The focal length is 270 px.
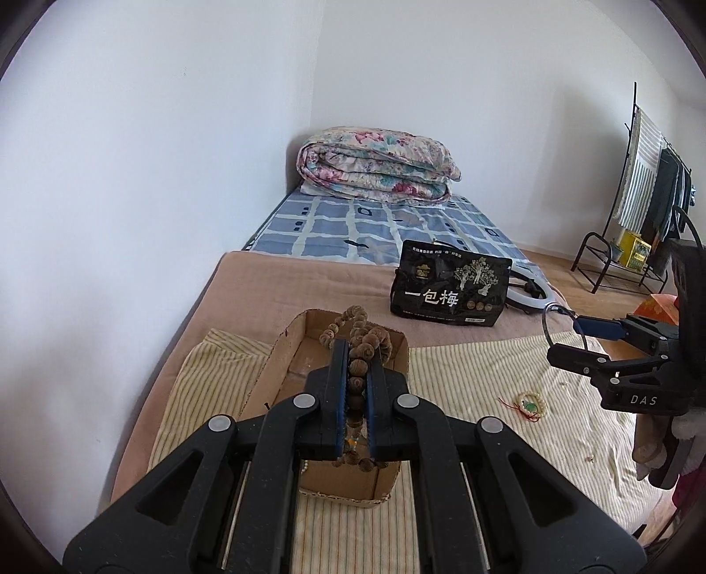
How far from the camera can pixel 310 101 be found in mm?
1299

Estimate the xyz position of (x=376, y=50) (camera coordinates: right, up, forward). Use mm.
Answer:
(132, 1326, 1164)

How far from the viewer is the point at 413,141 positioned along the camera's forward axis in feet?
3.53

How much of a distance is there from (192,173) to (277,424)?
494 millimetres

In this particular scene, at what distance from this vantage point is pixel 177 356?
362mm

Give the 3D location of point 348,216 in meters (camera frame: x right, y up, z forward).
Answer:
(-0.020, 0.233, 1.000)

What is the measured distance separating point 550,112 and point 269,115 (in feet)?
6.04

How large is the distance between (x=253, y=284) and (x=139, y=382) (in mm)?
313

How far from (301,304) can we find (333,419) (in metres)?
0.46

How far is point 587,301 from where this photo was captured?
4.329 ft

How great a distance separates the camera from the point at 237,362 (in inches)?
14.89

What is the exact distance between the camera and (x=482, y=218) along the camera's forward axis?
4.179 feet

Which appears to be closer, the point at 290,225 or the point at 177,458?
the point at 177,458

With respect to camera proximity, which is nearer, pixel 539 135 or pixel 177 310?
pixel 177 310

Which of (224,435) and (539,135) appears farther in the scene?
(539,135)

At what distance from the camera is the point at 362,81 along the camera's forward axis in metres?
1.28

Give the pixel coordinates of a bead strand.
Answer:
(358, 349)

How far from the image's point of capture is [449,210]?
1.28 meters
